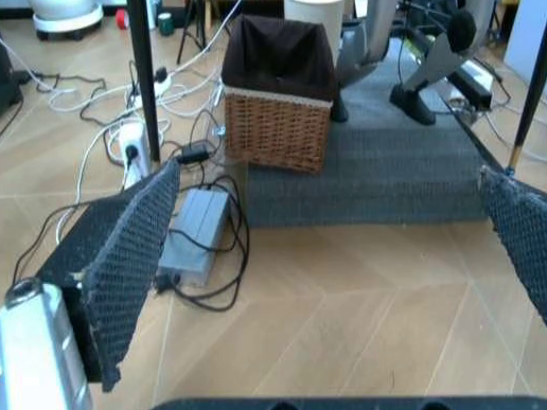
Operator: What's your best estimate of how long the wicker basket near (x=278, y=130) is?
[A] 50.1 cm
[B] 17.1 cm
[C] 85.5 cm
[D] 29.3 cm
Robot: D
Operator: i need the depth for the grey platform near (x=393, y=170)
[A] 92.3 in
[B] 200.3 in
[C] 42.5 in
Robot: C
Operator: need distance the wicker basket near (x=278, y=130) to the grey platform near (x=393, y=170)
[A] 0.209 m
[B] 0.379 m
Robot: B
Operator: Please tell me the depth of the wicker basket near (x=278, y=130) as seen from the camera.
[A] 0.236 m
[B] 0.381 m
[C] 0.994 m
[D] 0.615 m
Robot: C
